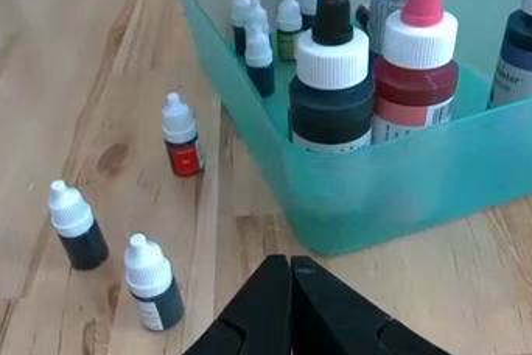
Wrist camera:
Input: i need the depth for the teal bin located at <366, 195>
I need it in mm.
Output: approximately 207 millimetres
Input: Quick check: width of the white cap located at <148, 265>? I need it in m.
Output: approximately 0.018 metres
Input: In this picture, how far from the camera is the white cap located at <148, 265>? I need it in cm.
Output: approximately 19.6 centimetres
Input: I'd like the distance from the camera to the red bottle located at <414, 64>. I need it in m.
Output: approximately 0.195 metres
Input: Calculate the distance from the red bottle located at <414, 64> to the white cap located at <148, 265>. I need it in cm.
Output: approximately 12.8 centimetres
